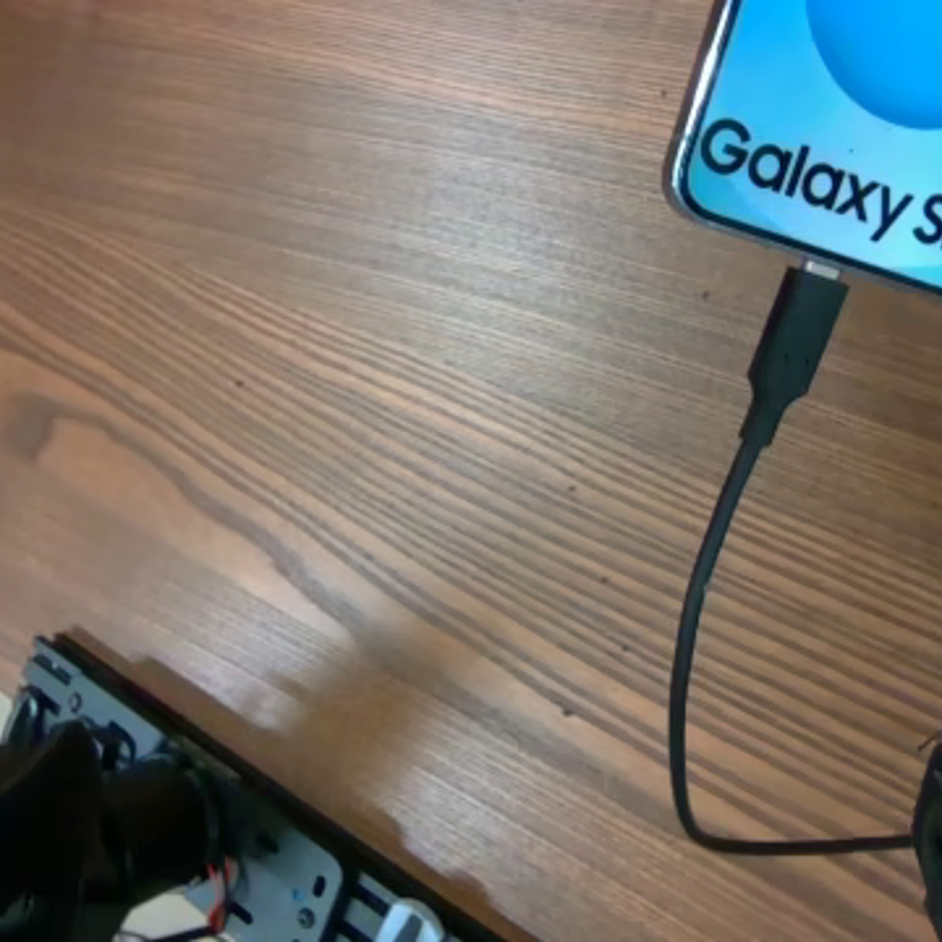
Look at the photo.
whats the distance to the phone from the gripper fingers 12.5 cm
